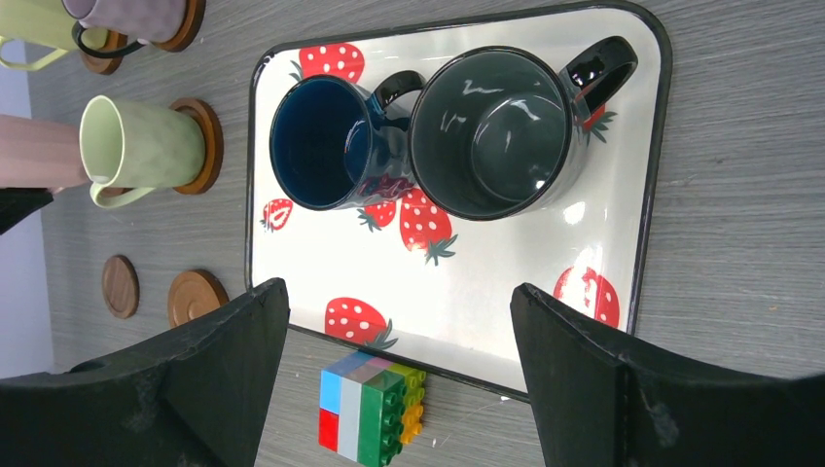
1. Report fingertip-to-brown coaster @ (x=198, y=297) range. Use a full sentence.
The brown coaster @ (x=198, y=297) lies roughly 42.0 cm from the fingertips.
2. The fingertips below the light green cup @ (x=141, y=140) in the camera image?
Yes.
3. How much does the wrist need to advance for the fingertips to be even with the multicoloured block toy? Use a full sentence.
Moving straight along its axis, the tool tip reaches the level of the multicoloured block toy after 3.2 cm.
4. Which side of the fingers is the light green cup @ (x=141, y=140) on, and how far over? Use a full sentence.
The side offset from the fingertips to the light green cup @ (x=141, y=140) works out to 25.0 cm to the left.
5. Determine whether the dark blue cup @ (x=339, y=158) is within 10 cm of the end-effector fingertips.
no
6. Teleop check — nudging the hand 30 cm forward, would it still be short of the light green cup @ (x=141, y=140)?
no
